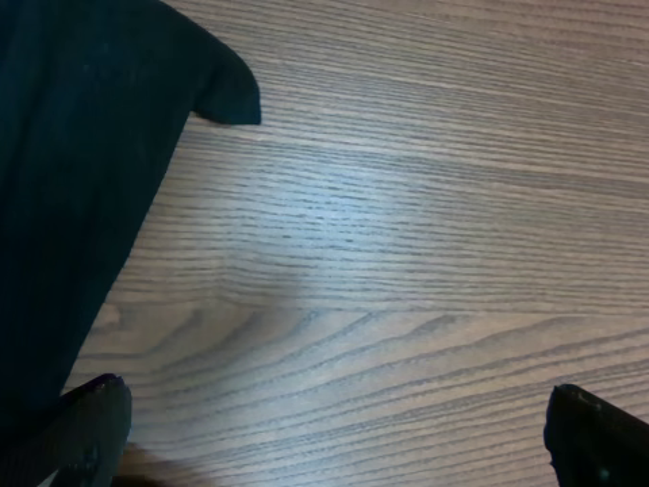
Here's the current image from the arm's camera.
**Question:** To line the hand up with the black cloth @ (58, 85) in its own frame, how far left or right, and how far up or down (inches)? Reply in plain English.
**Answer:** To center the black cloth @ (58, 85) on the tool axis, the gripper moves 4.9 in to the left and 2.0 in up.

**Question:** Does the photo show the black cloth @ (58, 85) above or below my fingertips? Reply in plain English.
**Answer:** The black cloth @ (58, 85) appears above the fingertips in the photo.

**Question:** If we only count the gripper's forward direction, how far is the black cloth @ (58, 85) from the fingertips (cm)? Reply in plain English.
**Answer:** The forward distance from the fingertips along the gripper's axis to the black cloth @ (58, 85) is 13.4 cm.

